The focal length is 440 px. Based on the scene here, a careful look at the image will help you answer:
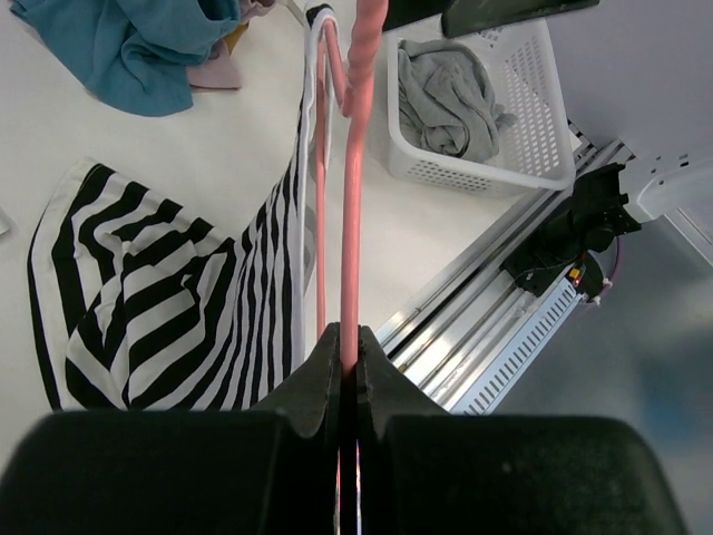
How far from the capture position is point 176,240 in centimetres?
46.0

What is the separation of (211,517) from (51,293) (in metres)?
0.50

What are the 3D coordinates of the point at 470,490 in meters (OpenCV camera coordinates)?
(0.008, 0.015, 0.030)

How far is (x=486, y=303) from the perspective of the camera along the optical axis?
58.6 cm

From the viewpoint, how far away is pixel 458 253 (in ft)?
1.97

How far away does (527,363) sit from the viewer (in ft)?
1.88

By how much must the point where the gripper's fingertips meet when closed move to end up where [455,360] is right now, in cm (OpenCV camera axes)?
(12.3, 9.2, 39.4)

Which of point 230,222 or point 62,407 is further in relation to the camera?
point 230,222

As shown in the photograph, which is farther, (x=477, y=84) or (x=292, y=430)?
(x=477, y=84)

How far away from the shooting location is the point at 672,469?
58.3 cm

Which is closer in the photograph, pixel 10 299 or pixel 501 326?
pixel 10 299

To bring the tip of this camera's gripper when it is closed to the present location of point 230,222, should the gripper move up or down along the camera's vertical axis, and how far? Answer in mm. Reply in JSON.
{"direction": "up", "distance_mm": 78}

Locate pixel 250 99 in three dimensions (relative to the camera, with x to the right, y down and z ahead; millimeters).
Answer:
(-146, -232, 585)

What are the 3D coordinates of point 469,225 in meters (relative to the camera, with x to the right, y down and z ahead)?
(0.160, -0.066, 0.625)

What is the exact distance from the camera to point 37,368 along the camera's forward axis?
0.41m

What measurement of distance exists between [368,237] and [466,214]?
0.532ft

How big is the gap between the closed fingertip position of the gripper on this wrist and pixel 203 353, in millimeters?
326

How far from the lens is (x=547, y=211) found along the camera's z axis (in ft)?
2.23

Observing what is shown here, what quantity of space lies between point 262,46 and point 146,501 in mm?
695

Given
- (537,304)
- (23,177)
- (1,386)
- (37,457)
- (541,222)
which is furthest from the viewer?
(541,222)

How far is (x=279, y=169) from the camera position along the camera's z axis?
56.1cm

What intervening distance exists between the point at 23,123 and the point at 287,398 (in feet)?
1.88

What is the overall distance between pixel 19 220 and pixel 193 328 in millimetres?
218

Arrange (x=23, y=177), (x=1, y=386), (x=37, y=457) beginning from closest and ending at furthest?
(x=37, y=457), (x=1, y=386), (x=23, y=177)

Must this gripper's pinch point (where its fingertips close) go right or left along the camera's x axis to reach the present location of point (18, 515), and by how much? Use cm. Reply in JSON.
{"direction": "left", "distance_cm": 2.1}

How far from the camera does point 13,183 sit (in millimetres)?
458

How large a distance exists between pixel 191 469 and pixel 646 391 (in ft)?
2.43
